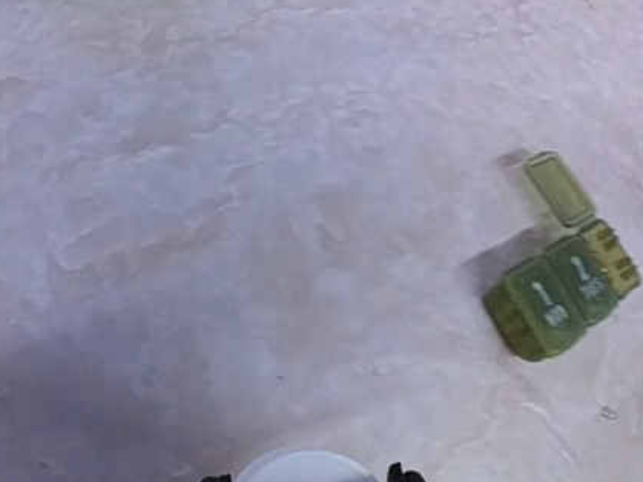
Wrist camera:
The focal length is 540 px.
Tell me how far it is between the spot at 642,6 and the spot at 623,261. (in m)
around 0.383m
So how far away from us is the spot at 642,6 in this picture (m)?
around 0.463m
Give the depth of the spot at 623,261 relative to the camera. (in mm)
around 244mm
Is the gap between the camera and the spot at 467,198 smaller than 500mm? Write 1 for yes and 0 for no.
1
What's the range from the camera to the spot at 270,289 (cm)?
around 20.9cm
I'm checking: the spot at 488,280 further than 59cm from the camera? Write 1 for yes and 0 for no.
0
